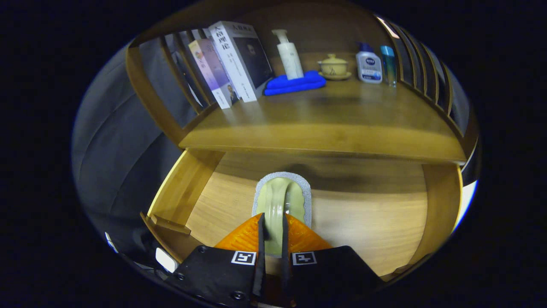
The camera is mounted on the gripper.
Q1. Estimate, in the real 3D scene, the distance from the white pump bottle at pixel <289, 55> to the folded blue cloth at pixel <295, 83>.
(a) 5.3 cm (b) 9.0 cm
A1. b

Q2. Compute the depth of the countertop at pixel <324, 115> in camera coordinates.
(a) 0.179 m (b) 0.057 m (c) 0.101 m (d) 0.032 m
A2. a

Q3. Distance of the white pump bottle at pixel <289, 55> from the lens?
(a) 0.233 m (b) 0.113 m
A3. a

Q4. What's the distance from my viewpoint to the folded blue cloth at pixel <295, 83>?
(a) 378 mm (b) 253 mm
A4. b

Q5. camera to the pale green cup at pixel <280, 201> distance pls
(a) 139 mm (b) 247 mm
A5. a

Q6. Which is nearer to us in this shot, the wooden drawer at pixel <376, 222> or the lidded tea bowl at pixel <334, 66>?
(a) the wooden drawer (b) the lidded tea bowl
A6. a

